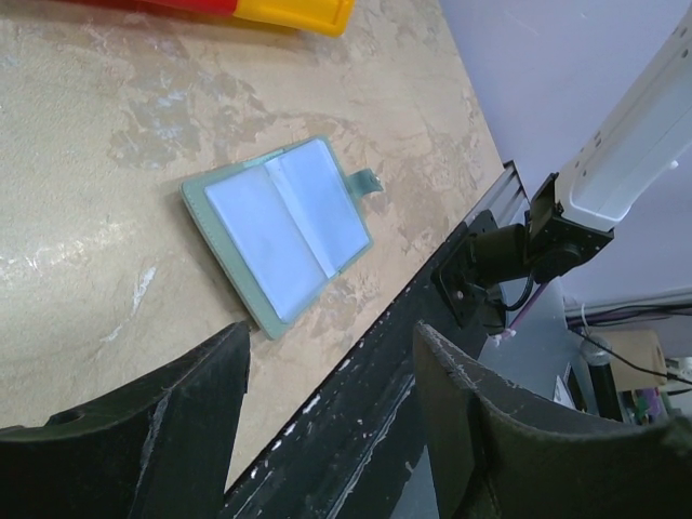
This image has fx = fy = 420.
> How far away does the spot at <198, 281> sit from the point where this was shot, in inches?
9.5in.
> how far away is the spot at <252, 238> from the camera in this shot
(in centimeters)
25.9cm.
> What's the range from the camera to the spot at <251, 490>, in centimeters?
23.5cm.
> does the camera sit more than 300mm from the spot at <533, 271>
Yep.
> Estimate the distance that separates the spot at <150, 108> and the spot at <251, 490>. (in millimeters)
226mm.
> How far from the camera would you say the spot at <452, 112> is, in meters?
0.590m.
